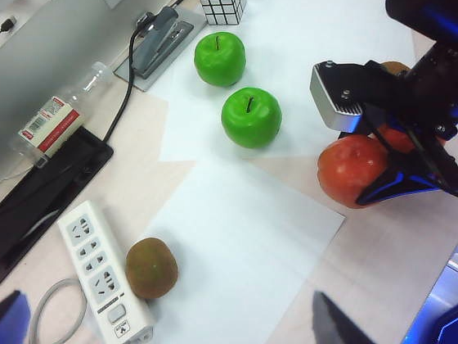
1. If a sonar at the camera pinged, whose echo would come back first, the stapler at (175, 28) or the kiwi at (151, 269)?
the kiwi
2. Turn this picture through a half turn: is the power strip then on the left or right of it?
right
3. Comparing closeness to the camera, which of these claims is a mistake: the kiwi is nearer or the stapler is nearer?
the stapler is nearer
